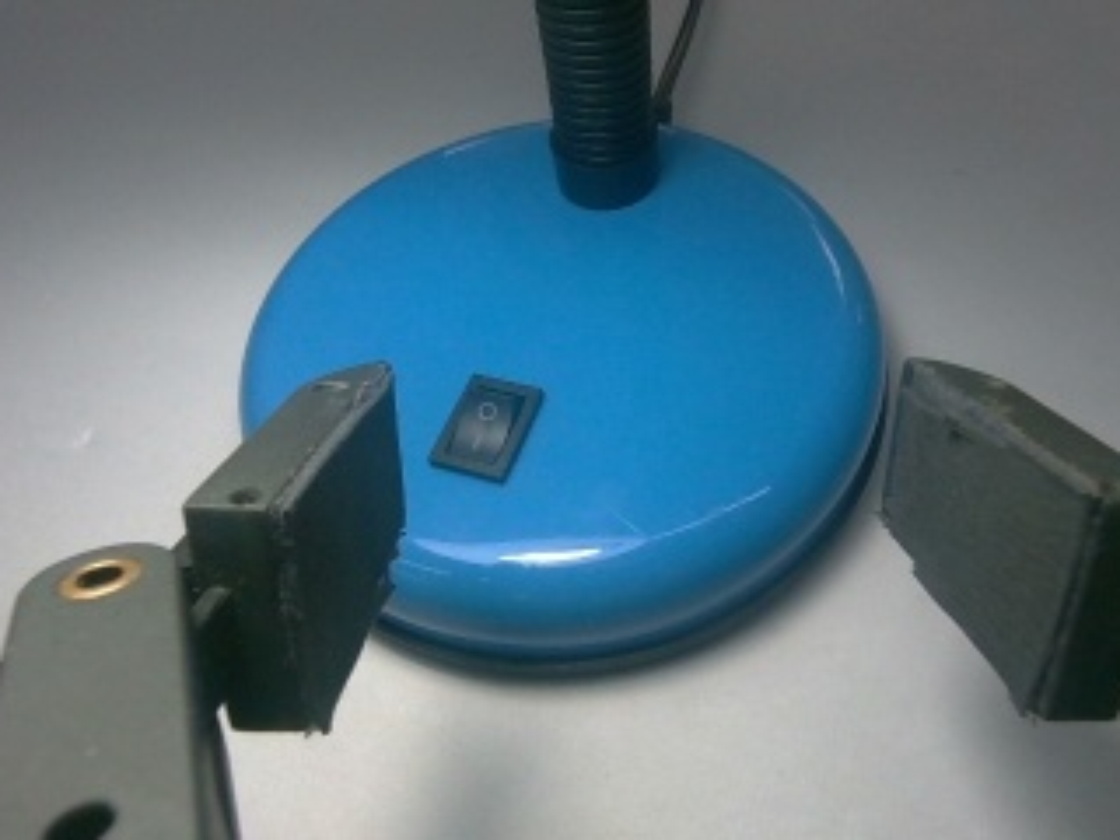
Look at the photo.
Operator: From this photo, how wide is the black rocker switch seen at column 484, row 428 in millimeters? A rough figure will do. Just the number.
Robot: 15
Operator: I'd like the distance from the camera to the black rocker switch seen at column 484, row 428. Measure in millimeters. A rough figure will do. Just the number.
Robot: 142
